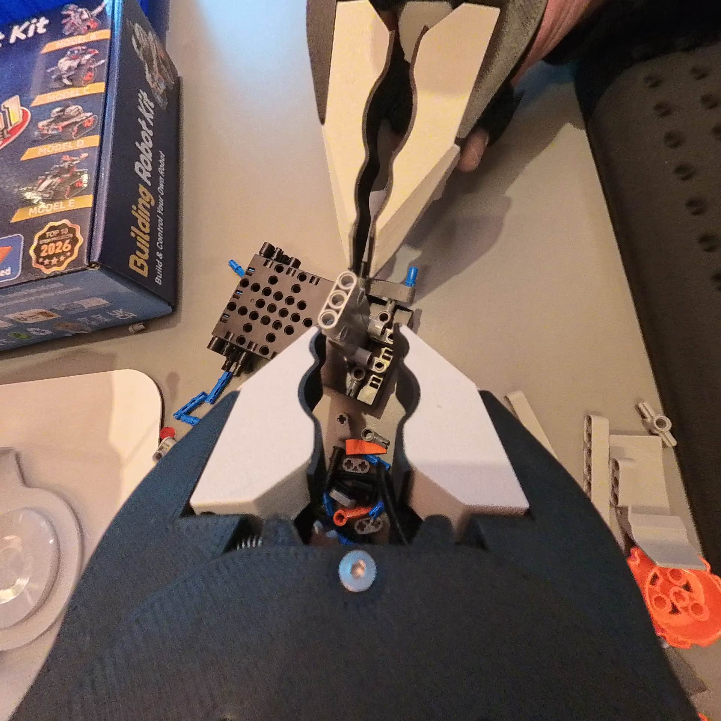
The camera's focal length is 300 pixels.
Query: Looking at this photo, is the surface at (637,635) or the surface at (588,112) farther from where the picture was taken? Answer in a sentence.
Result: Between the surface at (637,635) and the surface at (588,112), the more distant from the lens is the surface at (588,112).
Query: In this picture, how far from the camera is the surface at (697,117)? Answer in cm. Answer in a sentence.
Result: The z-distance from the camera to the surface at (697,117) is 16.8 cm.
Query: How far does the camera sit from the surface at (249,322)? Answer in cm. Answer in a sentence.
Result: Relative to the camera, the surface at (249,322) sits at a depth of 17.6 cm.
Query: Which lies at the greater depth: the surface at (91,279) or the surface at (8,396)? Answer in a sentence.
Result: Comparing how far the surface at (91,279) and the surface at (8,396) are from the camera, the farther is the surface at (8,396).
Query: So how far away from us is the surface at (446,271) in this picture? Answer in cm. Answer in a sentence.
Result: The camera sees the surface at (446,271) at a depth of 19.1 cm.
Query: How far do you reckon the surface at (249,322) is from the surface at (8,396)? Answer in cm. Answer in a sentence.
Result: As the crow flies, the surface at (249,322) to the surface at (8,396) is 19.3 cm.
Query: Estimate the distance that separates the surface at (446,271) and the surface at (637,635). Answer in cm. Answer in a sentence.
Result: The distance of the surface at (446,271) from the surface at (637,635) is about 17.6 cm.
